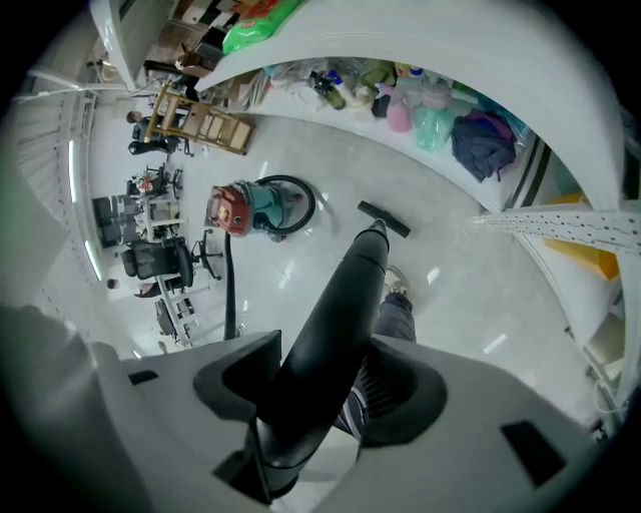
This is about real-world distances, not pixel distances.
Straight-line distance, pixel 433,325 to pixel 255,268: 139.1 centimeters.
A string stretched from pixel 382,152 to pixel 318,151 would measure 36.4 centimeters.
Along the camera's viewing axis, pixel 386,130 is 44.1 centimeters out.
In this image, the depth of pixel 255,268 is roughly 132.9 centimeters.
